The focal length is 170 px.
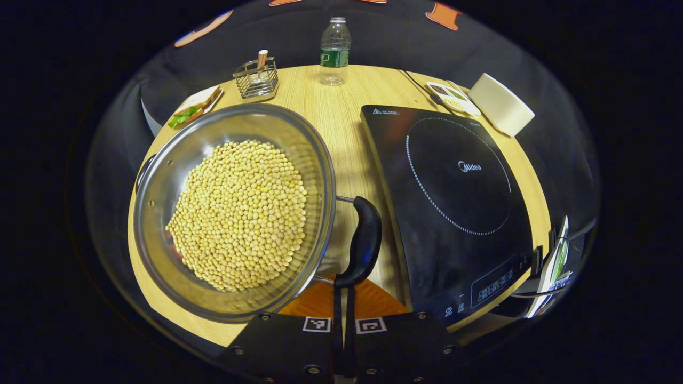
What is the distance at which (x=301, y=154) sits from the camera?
7.36 inches

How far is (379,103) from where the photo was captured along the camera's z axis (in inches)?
11.36

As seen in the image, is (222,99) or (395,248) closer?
(395,248)

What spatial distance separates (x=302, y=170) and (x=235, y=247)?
130mm

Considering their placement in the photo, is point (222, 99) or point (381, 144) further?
point (222, 99)

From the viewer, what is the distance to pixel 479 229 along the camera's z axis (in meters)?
0.144

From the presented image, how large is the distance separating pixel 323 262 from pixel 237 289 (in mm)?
110

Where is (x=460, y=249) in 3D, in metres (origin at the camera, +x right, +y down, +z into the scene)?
(0.123, 0.064, 0.136)

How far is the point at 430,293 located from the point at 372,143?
193 millimetres

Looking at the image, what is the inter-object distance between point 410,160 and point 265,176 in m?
0.172

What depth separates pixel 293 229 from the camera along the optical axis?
6.86 inches

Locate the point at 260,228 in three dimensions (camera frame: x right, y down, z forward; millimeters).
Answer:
(-90, 42, 171)

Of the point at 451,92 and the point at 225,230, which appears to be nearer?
the point at 225,230

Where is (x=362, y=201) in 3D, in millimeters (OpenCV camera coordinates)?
(16, 6, 134)

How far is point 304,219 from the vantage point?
0.179 meters

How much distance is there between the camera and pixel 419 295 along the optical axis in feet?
0.395

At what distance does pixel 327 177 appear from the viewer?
0.142 m

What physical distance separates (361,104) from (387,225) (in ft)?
0.832

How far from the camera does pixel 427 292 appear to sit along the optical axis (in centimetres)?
12.1

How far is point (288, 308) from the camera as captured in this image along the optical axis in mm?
74

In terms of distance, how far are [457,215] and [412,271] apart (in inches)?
3.22
